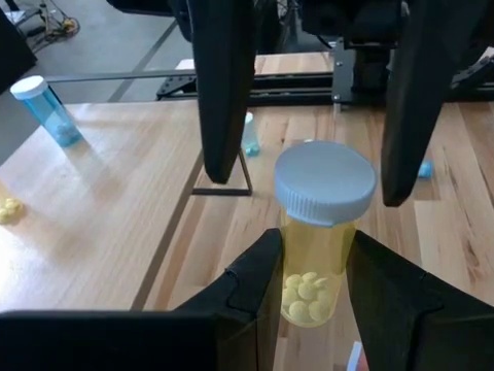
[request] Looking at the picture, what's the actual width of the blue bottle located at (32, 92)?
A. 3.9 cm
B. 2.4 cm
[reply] B
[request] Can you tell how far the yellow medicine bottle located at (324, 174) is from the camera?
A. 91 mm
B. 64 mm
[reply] A
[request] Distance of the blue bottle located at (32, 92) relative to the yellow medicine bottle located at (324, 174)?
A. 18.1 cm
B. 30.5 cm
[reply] B
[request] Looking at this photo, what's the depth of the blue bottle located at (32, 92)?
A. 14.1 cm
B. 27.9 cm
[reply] B
